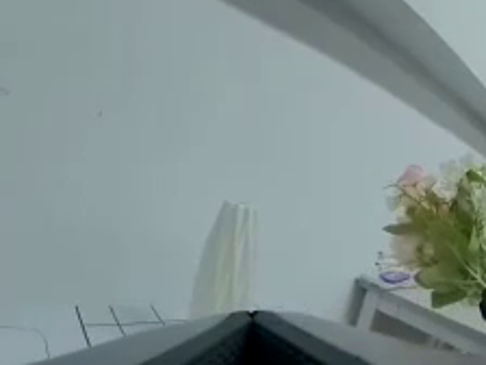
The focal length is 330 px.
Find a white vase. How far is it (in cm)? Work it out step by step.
Pixel: (224, 285)
Endpoints: (202, 258), (254, 263)
Apparent span = sqrt((254 - 202)^2 + (263 - 258)^2) = 52 px
Real span: about 6.0 cm
Depth = focal length * real span / apparent span = 330 * 6.0 / 52 = 38.1 cm
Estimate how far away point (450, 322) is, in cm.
71.9
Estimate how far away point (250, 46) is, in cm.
66.4
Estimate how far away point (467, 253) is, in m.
0.243
